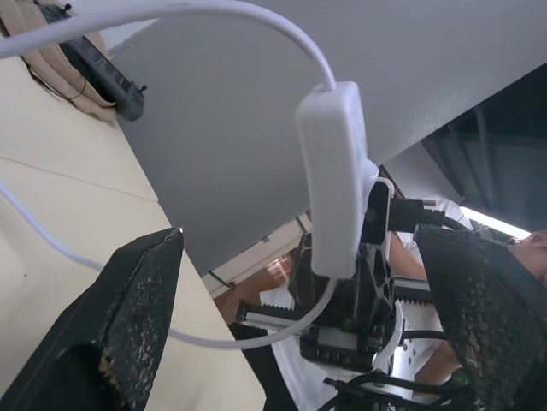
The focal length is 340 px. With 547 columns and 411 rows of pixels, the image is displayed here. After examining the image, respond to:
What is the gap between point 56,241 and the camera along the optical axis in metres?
0.293

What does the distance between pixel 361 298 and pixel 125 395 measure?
0.079 meters

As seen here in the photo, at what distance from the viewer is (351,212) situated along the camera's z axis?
81 mm

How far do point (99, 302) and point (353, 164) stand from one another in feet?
0.190

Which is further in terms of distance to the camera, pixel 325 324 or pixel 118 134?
pixel 118 134

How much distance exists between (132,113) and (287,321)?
625 millimetres

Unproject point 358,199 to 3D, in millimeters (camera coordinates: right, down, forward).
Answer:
(20, -2, 80)

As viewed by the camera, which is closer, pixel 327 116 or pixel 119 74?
pixel 327 116

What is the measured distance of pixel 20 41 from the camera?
82 mm

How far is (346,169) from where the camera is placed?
7.5 centimetres

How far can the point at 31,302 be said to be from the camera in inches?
9.39

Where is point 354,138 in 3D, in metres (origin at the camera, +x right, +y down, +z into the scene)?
(0.017, -0.015, 0.072)

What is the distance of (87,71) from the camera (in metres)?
0.569

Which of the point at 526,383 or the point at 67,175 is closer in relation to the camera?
the point at 526,383

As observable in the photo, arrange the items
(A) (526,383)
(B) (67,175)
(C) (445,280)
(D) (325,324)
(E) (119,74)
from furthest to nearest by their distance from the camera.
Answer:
1. (E) (119,74)
2. (B) (67,175)
3. (D) (325,324)
4. (C) (445,280)
5. (A) (526,383)

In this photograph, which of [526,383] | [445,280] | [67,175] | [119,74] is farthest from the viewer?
[119,74]

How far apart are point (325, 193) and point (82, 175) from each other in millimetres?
423

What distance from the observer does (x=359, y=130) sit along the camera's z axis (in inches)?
3.01

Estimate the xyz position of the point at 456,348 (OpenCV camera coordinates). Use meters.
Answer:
(0.045, 0.035, 0.083)

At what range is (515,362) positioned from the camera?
63 mm

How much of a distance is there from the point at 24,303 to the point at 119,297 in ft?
0.755

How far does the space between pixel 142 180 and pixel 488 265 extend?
0.640 m

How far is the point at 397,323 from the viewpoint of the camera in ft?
0.540
